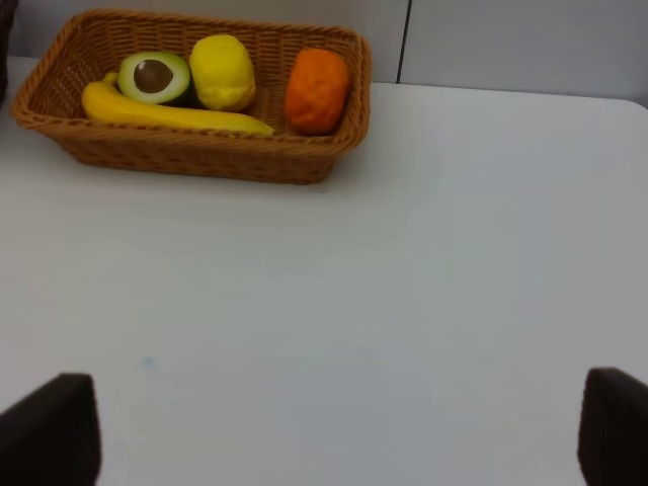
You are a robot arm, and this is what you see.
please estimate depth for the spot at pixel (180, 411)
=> 40.2 cm.
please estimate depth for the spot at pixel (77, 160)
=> 54.9 cm.
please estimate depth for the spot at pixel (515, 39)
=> 63.6 cm.
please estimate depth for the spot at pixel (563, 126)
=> 64.1 cm.
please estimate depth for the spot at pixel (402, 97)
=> 66.5 cm.
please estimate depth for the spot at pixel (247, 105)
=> 58.4 cm.
